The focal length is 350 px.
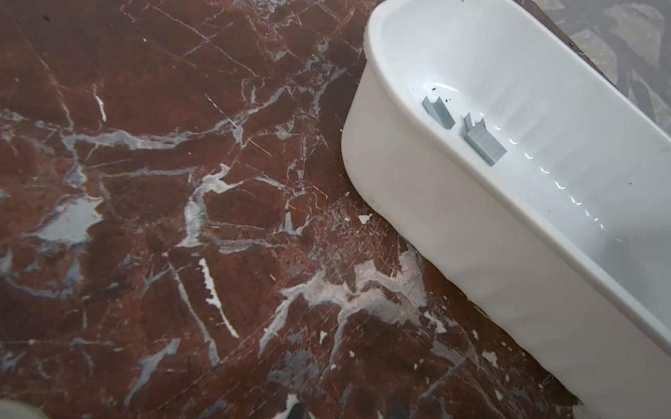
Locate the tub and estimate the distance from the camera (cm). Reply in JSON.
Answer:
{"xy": [470, 237], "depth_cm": 14.0}

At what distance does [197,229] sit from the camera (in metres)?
0.143

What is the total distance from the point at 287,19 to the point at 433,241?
0.172m

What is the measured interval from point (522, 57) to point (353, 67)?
111 millimetres

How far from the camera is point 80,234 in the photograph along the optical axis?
12.6 cm

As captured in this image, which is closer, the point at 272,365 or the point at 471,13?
the point at 272,365

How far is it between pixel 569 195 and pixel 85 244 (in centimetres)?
28.8

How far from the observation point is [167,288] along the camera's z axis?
127 mm

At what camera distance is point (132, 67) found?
0.171 meters

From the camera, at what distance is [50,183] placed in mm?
132

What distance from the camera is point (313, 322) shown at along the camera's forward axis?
5.51 inches

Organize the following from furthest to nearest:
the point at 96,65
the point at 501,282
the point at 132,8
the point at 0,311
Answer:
1. the point at 132,8
2. the point at 96,65
3. the point at 501,282
4. the point at 0,311

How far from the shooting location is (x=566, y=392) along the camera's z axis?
0.552ft

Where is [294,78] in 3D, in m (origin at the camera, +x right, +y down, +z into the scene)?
(-0.024, -0.072, 0.211)

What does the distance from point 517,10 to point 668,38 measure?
39.4 cm

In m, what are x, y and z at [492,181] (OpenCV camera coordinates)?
(0.053, -0.009, 0.117)

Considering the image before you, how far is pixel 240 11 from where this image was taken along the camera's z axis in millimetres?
223

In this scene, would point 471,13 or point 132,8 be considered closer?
point 132,8

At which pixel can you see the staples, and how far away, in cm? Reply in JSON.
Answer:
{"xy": [486, 143], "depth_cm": 23.5}
